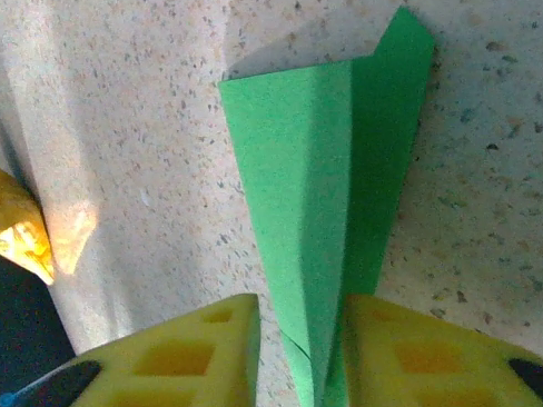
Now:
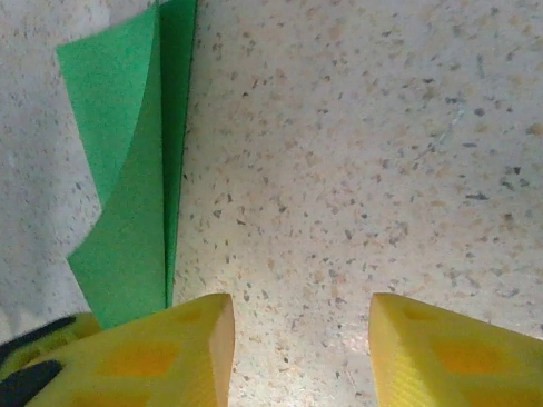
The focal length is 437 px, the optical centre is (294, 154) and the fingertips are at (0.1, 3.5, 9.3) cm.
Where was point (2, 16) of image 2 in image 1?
[112, 38]
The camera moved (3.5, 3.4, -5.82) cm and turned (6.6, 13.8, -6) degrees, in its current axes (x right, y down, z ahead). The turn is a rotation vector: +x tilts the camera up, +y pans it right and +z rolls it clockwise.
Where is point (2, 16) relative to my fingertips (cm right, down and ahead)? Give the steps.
Same point in image 1: (112, 38)
Lens distortion: small
Without the rotation = (112, 38) rotated by (-6.6, -13.8, 6) degrees = (-7, 52)
Parallax in y = 52 - 16 = 36 px
Pixels from centre = 52 - 154 = -102 px
Depth = (focal length * move down - pixels from centre * move ahead) / parallax = (437 * 3.4 - (-102) * (-5.82)) / 36 = (1485.8 - 593.64) / 36 = 892.16 / 36 = 24.8 cm
Right of the camera ≈ -16.7 cm
Down from the camera ≈ -8.0 cm
Offset = (right, down, depth) - fingertips = (-16.7, -8.0, 24.8) - (0.1, 3.5, 9.3) = (-16.8, -11.5, 15.5) cm
Between the fingers? no
